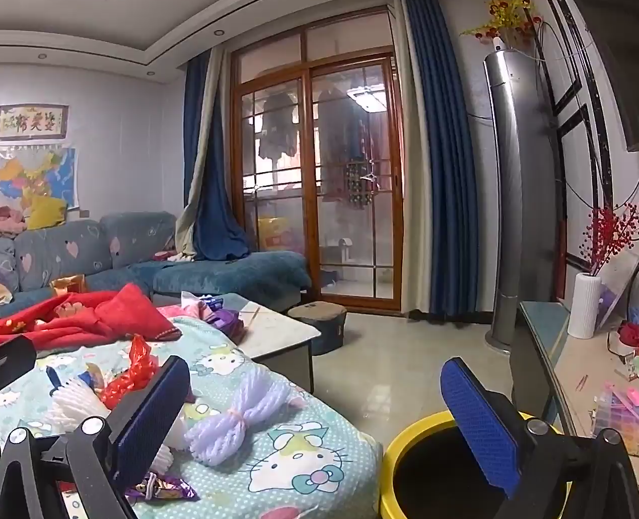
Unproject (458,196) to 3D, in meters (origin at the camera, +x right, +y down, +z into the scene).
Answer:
(0.896, -0.418, 1.831)

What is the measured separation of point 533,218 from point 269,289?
1743 millimetres

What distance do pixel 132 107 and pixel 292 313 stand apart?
10.312 feet

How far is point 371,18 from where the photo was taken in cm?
211.9

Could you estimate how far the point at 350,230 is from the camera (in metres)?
2.59

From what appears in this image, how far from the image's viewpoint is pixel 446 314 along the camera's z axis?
6.863 feet

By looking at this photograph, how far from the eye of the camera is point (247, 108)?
283.7 cm

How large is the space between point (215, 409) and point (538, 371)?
0.83 meters

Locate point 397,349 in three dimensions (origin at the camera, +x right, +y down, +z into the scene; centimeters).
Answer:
(46.6, 52.9, 174.5)

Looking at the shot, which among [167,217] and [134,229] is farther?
[167,217]

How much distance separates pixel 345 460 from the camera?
0.26 metres

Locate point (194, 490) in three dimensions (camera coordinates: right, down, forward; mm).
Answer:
(-116, 212, 209)

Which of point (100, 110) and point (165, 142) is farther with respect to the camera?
point (165, 142)

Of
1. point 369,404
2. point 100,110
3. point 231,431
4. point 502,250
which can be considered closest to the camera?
point 231,431

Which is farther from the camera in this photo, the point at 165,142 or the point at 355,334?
the point at 165,142

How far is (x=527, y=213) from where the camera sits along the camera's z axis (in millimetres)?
1399

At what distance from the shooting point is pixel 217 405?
1.203 feet

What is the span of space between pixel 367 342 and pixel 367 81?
6.835ft

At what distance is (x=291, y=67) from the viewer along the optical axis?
249.5 cm

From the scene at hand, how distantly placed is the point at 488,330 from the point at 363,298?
1046mm

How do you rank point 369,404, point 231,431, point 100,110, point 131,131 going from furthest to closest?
point 131,131 > point 100,110 > point 369,404 > point 231,431

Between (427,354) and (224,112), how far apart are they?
9.125 feet

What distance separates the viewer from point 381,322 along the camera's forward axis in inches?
86.42
